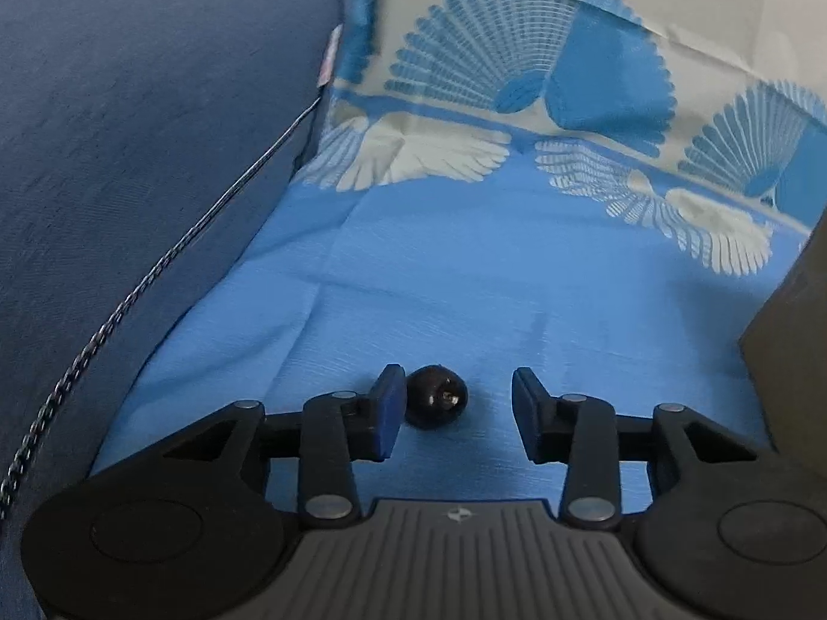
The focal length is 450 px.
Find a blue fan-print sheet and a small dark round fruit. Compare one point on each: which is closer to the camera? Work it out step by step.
Blue fan-print sheet: pixel (483, 251), depth ≈ 27.1 cm
Small dark round fruit: pixel (436, 392), depth ≈ 16.6 cm
Comparison: 16.6 < 27.1
Closer to the camera: small dark round fruit
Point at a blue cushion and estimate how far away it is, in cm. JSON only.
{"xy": [145, 77], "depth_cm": 12.7}
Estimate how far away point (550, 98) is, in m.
0.39
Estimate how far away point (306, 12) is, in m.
0.27
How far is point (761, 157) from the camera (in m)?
0.41
